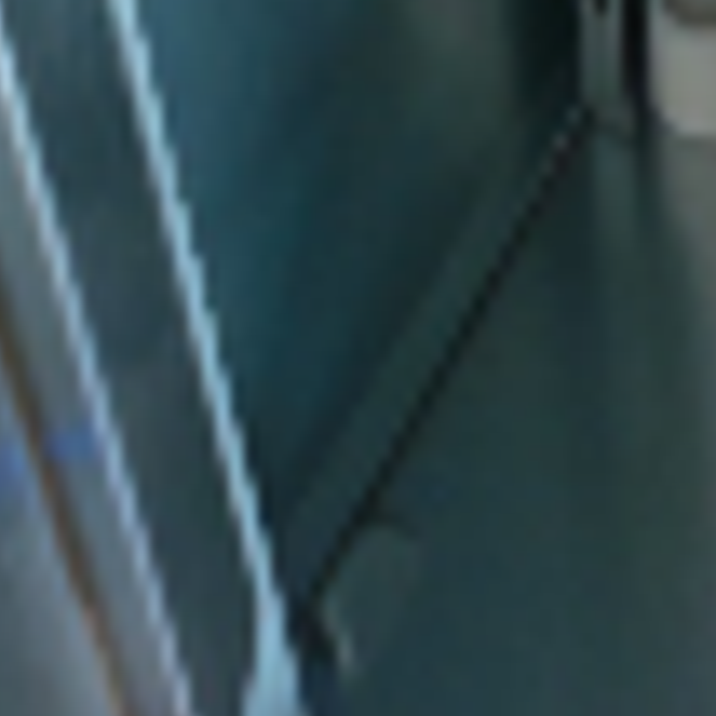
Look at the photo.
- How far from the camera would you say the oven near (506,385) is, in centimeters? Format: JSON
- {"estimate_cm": 17.5}
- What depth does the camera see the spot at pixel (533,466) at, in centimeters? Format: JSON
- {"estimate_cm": 17.0}
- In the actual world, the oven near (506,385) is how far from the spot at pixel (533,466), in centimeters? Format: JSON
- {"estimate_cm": 0.9}
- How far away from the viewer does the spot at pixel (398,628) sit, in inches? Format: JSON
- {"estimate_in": 6.4}
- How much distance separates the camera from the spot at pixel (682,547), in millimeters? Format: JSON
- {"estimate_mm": 161}
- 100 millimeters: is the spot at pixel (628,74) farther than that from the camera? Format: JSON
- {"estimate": true}
